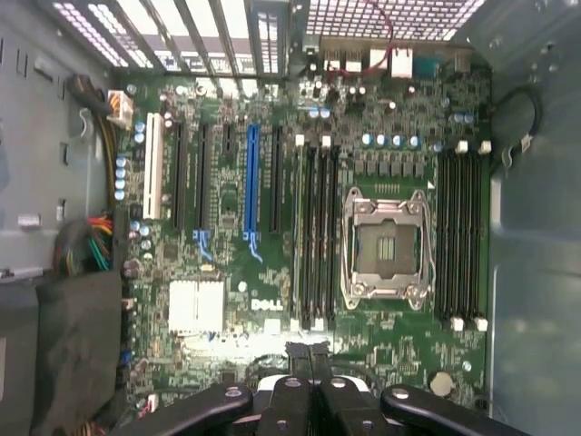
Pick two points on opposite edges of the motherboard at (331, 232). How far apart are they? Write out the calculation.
Physical span ≈ 30.4 cm
Endpoints: (129, 230), (487, 235)
Span in pixels = √((487 − 129)² + (235 − 230)²) = 358 px
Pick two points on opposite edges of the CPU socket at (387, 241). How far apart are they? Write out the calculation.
Physical span ≈ 8.3 cm
Endpoints: (387, 297), (388, 199)
Span in pixels = √((388 − 387)² + (297 − 199)²) = 98 px
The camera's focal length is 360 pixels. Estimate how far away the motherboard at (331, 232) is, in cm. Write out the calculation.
Distance = focal length × physical span ÷ span in pixels = 360 × 30.4 ÷ 358 = 30.6 cm
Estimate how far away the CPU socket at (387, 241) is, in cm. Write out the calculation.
Distance = focal length × physical span ÷ span in pixels = 360 × 8.3 ÷ 98 = 30.5 cm
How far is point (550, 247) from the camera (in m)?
0.242
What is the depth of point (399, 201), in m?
0.303
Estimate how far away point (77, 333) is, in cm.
21.8
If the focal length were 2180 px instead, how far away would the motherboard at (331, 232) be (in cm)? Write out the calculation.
Distance = focal length × physical span ÷ span in pixels = 2180 × 30.4 ÷ 358 = 185.1 cm
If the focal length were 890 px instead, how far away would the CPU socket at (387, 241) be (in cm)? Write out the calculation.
Distance = focal length × physical span ÷ span in pixels = 890 × 8.3 ÷ 98 = 75.4 cm
